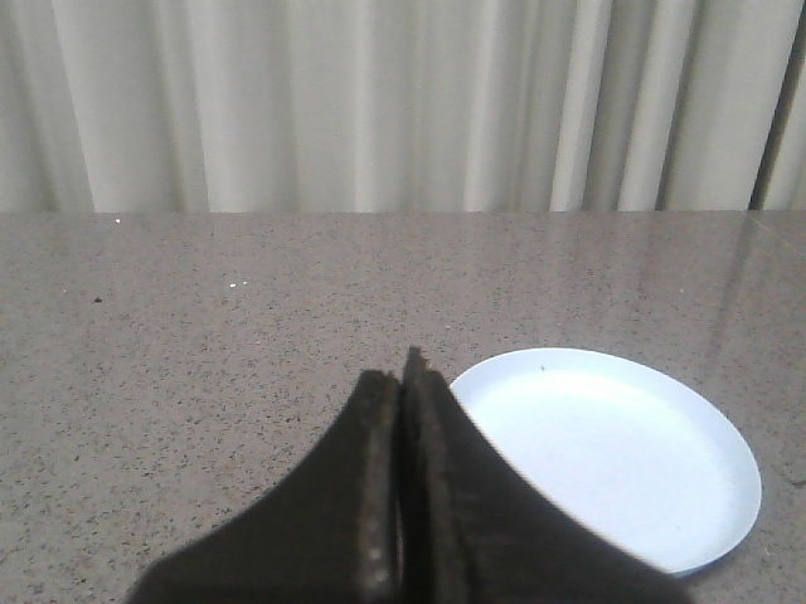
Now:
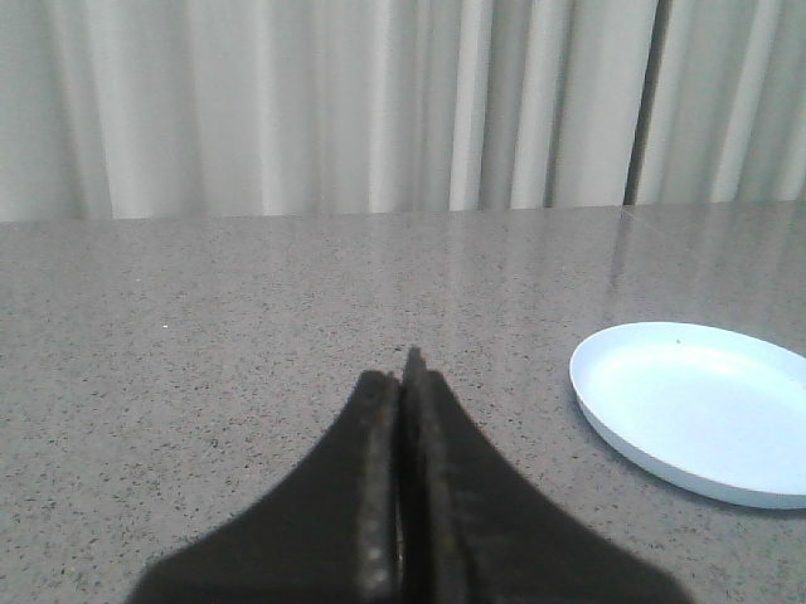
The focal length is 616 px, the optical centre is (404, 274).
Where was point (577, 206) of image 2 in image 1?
[694, 210]
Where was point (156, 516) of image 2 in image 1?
hidden
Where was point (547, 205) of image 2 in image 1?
[659, 208]
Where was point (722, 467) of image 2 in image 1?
out of view
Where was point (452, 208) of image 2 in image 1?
[554, 208]
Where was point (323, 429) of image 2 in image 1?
hidden
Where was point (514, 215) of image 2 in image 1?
[622, 218]
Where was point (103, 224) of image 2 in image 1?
[201, 218]
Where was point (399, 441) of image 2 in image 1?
on the gripper
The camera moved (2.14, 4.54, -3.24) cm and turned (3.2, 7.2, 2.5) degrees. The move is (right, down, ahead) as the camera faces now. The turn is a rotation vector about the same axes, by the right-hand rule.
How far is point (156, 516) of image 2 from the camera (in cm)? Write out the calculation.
In image 1: hidden, so can't triangulate
Depth ≈ 31.8 cm
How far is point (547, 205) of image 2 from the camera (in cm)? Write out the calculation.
In image 1: (659, 208)
Lens distortion: small
With the camera's turn undone = (659, 208) rotated by (-3.2, -7.2, -2.5) degrees = (569, 236)
Disparity in y = 236 - 205 = 31 px
Pixels from centre = 236 - 274 = -38 px
Depth = (focal length × move down - pixels from centre × move ahead) / disparity = (616 × 4.54 - (-38) × (-3.24)) / 31 = (2796.64 - 123.12) / 31 = 2673.52 / 31 = 86.2 cm
